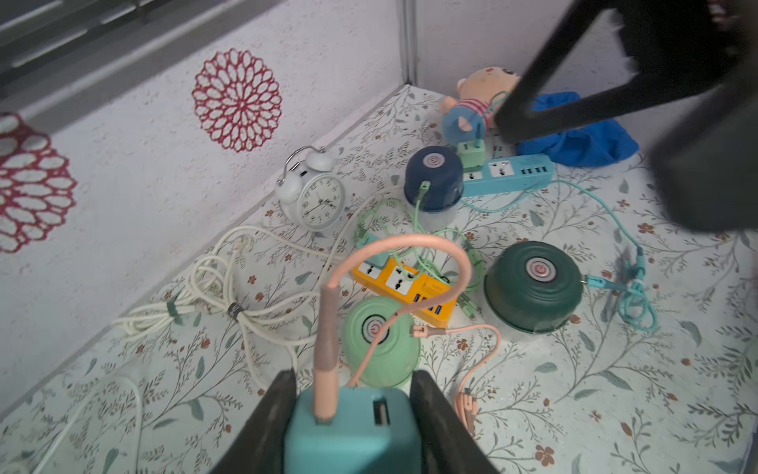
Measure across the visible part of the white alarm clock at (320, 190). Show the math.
Real span: about 11.1 cm
Endpoints: (283, 174), (344, 201)
Apparent span = sqrt((344 - 283)^2 + (201 - 174)^2) = 67 px
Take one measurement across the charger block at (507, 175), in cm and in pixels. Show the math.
Real span: about 5.7 cm
Endpoints: (505, 158), (510, 191)
Apparent span = sqrt((510 - 505)^2 + (191 - 158)^2) = 33 px
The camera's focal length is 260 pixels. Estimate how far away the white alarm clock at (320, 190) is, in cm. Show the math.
Depth = focal length * real span / apparent span = 260 * 11.1 / 67 = 43.1 cm
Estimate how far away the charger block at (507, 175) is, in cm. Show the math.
Depth = focal length * real span / apparent span = 260 * 5.7 / 33 = 44.9 cm
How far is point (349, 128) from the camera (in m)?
0.681
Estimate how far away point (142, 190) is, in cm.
44.5
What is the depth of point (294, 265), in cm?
47.7
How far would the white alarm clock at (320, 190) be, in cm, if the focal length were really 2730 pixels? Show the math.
Depth = focal length * real span / apparent span = 2730 * 11.1 / 67 = 452.3 cm
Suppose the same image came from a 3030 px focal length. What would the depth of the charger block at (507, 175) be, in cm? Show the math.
Depth = focal length * real span / apparent span = 3030 * 5.7 / 33 = 523.4 cm
